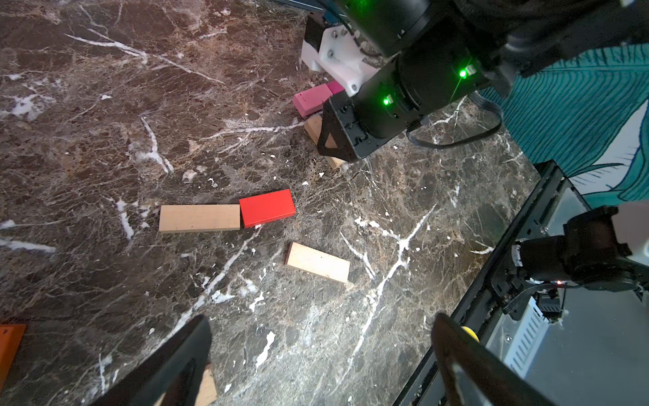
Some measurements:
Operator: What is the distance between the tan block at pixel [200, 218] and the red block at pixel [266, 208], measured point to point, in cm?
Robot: 6.9 centimeters.
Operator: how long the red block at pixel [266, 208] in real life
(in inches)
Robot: 2.4 inches.
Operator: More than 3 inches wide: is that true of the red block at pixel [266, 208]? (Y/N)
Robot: N.
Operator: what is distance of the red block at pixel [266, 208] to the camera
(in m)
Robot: 0.263 meters.
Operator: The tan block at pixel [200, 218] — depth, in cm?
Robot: 23.6 centimeters.
